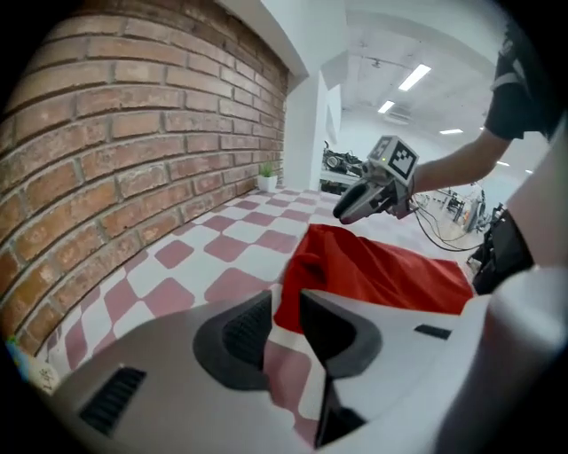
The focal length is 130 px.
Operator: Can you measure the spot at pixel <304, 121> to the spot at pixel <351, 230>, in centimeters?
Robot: 73
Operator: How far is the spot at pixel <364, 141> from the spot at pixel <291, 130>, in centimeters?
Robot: 556
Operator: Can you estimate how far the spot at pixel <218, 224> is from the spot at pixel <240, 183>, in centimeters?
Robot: 25
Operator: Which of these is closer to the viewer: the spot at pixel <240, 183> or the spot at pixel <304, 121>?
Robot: spot at pixel <240, 183>
